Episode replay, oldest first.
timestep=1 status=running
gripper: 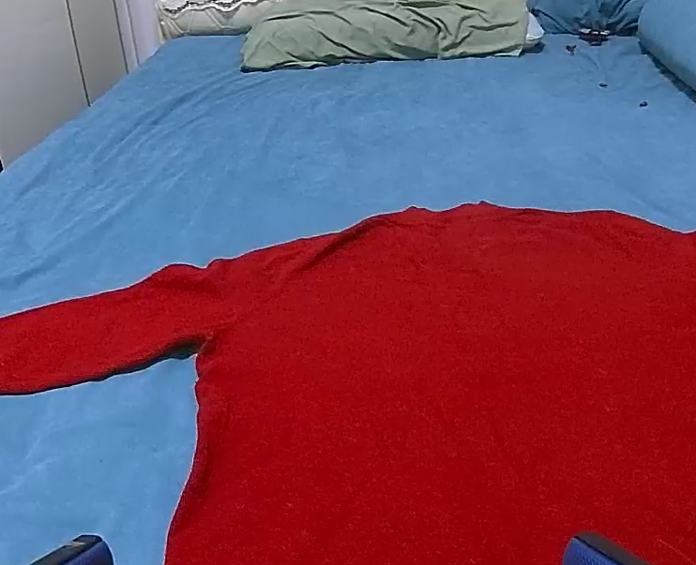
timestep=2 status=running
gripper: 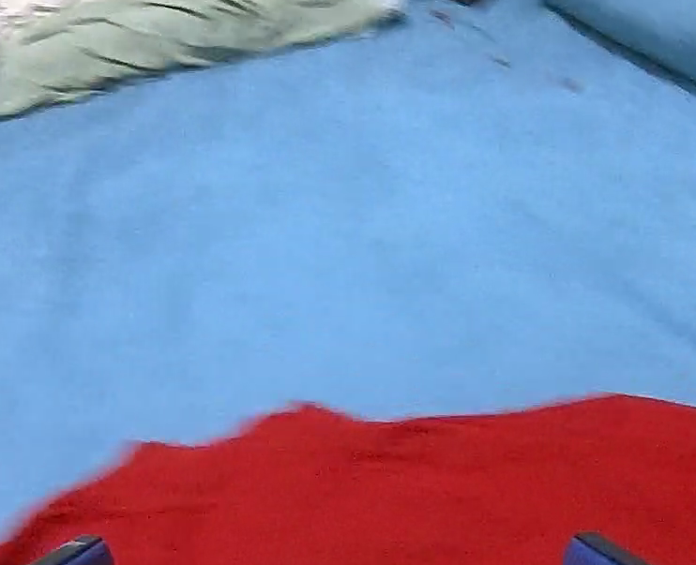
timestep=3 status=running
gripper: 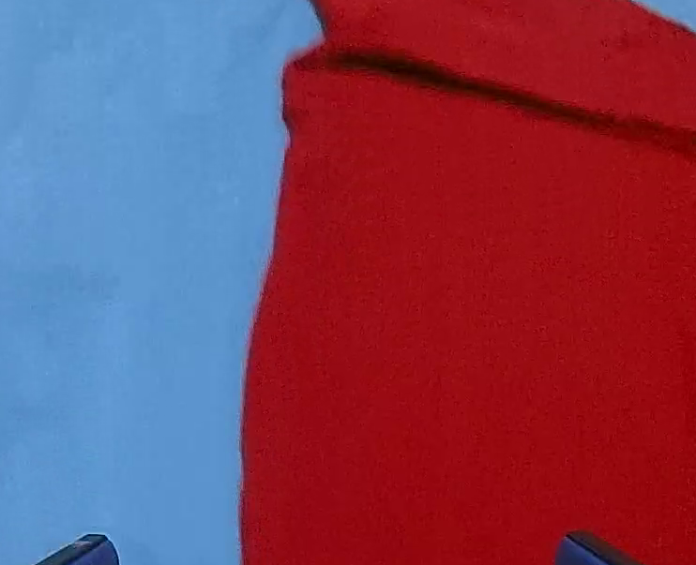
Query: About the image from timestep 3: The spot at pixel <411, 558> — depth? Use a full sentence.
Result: The camera sees the spot at pixel <411, 558> at a depth of 0.198 m.
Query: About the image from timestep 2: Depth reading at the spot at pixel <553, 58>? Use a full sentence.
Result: The range from the camera to the spot at pixel <553, 58> is 0.796 m.
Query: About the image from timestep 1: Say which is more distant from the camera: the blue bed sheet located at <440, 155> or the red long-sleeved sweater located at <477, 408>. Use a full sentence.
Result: Comparing how far the blue bed sheet located at <440, 155> and the red long-sleeved sweater located at <477, 408> are from the camera, the farther is the blue bed sheet.
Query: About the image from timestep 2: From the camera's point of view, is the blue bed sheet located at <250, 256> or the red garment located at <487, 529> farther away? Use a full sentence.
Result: Between the red garment located at <487, 529> and the blue bed sheet located at <250, 256>, the object deeper in the scene is the blue bed sheet.
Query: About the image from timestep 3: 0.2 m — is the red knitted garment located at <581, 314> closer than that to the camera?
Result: no
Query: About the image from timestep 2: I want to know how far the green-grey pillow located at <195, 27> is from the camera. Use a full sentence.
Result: The green-grey pillow located at <195, 27> appears at a camera distance of 0.982 m.
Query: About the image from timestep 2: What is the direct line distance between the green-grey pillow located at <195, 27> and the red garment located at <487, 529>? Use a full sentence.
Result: The vector from the green-grey pillow located at <195, 27> to the red garment located at <487, 529> has a length of 0.923 m.
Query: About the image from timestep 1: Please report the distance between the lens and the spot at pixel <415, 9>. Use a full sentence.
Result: The scene depth at the spot at pixel <415, 9> is 1.440 m.
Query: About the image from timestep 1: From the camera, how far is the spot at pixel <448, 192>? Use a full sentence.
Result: The estimated depth of the spot at pixel <448, 192> from the camera is 0.768 m.
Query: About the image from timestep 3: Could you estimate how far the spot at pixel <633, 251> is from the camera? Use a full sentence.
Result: Seen from the camera, the spot at pixel <633, 251> lies at a depth of 0.304 m.
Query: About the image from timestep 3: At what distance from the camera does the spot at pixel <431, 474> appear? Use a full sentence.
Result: Relative to the camera, the spot at pixel <431, 474> sits at a depth of 0.218 m.
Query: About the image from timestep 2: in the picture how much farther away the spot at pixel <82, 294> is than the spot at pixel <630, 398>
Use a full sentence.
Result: The additional distance from the camera to the spot at pixel <82, 294>, beyond the spot at pixel <630, 398>, is 0.157 m.
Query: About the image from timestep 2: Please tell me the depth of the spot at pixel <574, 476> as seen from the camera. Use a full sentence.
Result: The spot at pixel <574, 476> lies at roughly 0.258 m from the camera.
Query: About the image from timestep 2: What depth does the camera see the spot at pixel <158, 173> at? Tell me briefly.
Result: The depth of the spot at pixel <158, 173> is 0.619 m.
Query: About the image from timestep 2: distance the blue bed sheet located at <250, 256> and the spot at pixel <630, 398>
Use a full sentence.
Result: The Euclidean distance from the blue bed sheet located at <250, 256> to the spot at pixel <630, 398> measures 0.263 m.
